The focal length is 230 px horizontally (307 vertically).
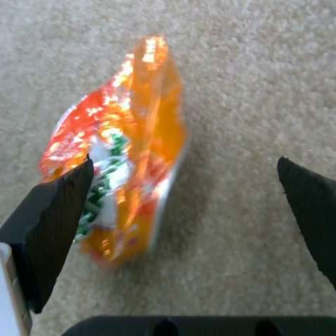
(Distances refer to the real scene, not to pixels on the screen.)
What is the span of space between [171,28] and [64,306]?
6.57 inches

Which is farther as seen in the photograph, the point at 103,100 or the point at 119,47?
the point at 119,47

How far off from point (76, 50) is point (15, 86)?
59mm

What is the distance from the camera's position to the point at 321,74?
0.466 feet

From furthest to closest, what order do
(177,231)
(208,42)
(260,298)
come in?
(208,42) > (177,231) > (260,298)

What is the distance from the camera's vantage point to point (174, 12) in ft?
0.625

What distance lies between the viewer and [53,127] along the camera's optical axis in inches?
6.88

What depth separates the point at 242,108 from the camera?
0.145 m

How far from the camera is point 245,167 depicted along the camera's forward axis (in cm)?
13.0

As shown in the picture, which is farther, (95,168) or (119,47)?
(119,47)

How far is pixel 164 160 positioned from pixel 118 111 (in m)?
0.033

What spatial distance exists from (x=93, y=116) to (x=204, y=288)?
91 millimetres

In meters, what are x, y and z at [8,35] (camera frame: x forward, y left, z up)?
(0.231, 0.163, 0.102)

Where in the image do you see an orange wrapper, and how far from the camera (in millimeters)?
[126, 154], 114 millimeters

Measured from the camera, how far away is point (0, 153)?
177 mm

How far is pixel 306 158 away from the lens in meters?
0.125

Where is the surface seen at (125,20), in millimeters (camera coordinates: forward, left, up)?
(200, 38, 98)

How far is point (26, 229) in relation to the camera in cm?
7.4
